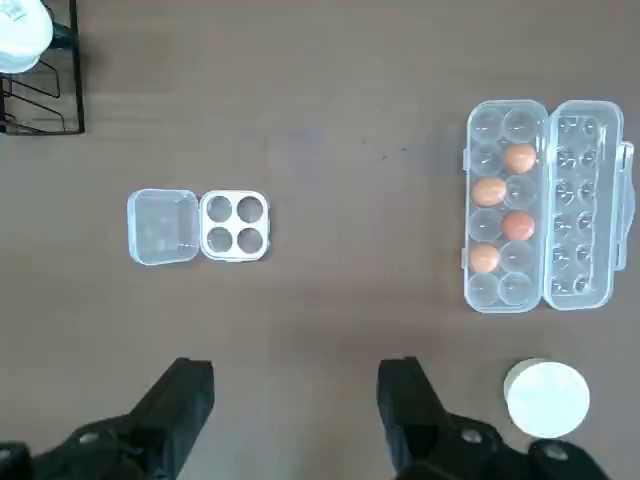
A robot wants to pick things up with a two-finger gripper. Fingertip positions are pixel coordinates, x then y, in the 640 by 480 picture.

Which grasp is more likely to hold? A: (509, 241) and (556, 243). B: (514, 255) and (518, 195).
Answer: B

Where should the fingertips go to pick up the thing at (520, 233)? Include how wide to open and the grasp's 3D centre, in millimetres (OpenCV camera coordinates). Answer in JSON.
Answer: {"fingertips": [[512, 248], [516, 202]], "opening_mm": 67, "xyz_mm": [280, -27, 563]}

